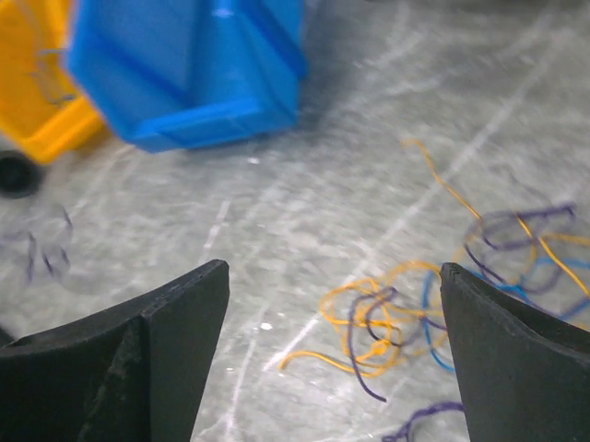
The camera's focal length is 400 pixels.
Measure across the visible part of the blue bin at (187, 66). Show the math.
Real span: about 17.9 cm
Edge pixels: (73, 75), (304, 75)
Span in pixels = 304 - 73 = 231 px
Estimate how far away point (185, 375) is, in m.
0.110
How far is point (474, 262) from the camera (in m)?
0.267
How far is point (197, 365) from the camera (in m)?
0.118
